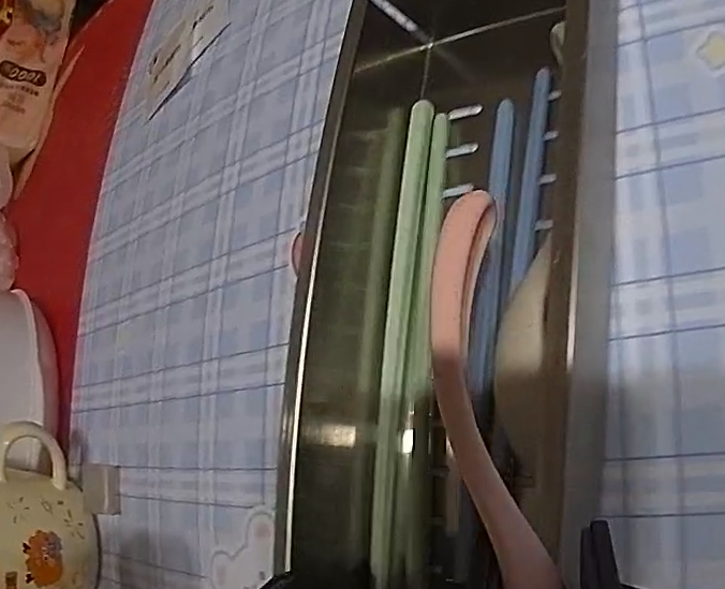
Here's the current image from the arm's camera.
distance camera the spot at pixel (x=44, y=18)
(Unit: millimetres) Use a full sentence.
The range from the camera to the spot at pixel (x=44, y=18) is 650 mm.
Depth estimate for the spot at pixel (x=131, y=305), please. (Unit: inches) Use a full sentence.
From where the picture was taken, the spot at pixel (x=131, y=305) is about 15.1 in away.
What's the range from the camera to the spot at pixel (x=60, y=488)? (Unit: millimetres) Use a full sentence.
The distance from the camera to the spot at pixel (x=60, y=488) is 358 mm.
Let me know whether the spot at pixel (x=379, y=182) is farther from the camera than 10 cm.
yep
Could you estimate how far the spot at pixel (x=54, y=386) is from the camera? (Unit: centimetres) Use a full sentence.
Seen from the camera, the spot at pixel (x=54, y=386) lies at a depth of 42.8 cm.
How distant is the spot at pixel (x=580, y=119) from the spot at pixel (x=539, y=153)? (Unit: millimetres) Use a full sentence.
The straight-line distance between the spot at pixel (x=539, y=153) and the spot at pixel (x=580, y=119) is 50 mm.
